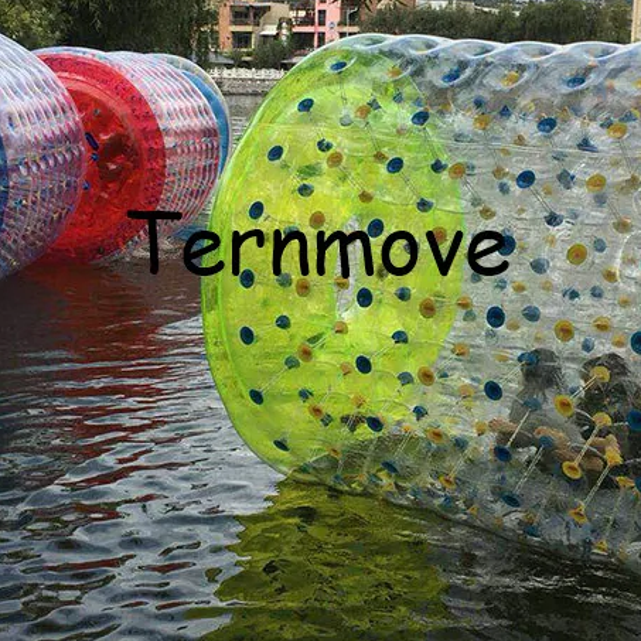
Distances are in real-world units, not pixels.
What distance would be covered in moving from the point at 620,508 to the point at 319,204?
172cm

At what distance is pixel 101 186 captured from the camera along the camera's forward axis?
1204 cm

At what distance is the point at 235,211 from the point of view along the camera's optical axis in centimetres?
559

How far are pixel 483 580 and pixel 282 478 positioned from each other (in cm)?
146

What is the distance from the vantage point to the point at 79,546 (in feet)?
18.1

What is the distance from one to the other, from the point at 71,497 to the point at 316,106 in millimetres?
2135

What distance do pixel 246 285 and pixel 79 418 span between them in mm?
2156

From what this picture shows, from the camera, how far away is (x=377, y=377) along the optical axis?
536 centimetres

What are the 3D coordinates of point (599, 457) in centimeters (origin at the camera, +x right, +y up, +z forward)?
(102, -50, 478)

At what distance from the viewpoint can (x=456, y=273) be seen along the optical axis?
5.08 meters

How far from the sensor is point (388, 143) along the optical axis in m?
5.32

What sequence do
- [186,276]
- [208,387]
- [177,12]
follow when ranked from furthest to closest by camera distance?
[177,12] > [186,276] > [208,387]

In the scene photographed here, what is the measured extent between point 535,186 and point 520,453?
101 cm

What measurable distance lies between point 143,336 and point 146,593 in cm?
466

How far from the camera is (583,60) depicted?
507cm

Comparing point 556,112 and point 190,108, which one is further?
point 190,108

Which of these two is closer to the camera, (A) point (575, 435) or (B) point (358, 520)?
(A) point (575, 435)

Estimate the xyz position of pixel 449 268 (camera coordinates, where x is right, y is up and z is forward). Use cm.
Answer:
(50, 21, 510)

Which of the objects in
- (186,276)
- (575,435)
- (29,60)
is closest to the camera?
(575,435)

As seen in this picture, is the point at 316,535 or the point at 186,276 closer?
the point at 316,535

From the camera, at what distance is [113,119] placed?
1199cm

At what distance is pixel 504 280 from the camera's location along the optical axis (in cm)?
497

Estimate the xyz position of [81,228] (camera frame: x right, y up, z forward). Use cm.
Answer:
(-223, 86, 1217)
